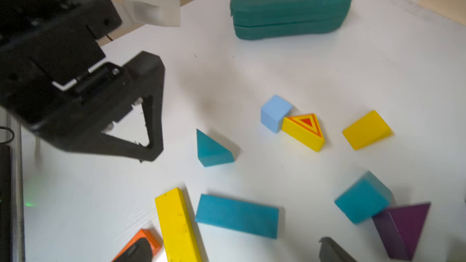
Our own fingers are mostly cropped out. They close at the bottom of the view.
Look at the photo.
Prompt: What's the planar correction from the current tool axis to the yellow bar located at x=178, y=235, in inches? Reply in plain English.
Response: Aligning the claw with the yellow bar located at x=178, y=235 in the gripper's frame takes 2.3 inches left and 3.1 inches down.

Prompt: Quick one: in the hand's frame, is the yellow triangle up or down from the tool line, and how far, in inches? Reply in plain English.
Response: Should be 0.2 inches up.

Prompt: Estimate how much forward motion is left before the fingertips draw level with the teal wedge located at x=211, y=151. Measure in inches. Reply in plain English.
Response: 5.4 inches ahead.

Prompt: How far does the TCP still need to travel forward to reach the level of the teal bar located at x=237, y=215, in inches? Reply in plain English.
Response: Roughly 3.2 inches.

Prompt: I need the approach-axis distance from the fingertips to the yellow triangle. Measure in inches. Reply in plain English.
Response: 5.7 inches or so.

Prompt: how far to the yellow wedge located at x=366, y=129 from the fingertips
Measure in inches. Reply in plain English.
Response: It measures 8.6 inches.

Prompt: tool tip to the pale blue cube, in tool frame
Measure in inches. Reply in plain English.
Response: Roughly 2.1 inches right, 0.9 inches up and 6.5 inches forward.

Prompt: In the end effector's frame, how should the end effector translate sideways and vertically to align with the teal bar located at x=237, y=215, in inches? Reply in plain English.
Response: Aligning the claw with the teal bar located at x=237, y=215 in the gripper frame takes 0.2 inches right and 2.4 inches down.

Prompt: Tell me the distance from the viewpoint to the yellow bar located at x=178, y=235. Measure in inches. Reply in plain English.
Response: Looks like 7.7 inches.

